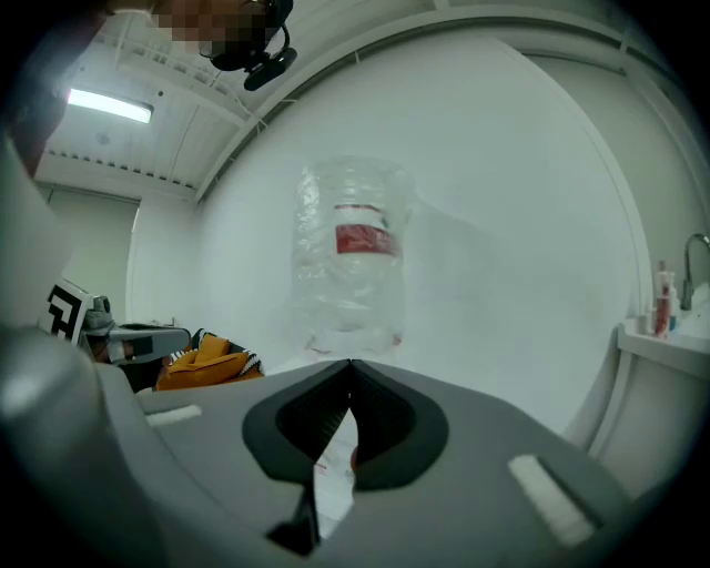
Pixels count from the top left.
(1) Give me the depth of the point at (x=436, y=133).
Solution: 50.0 centimeters
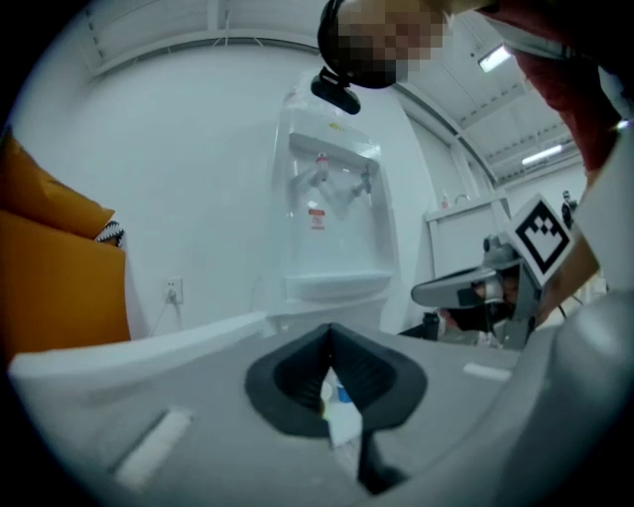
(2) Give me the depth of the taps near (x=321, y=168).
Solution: 26.2 centimeters
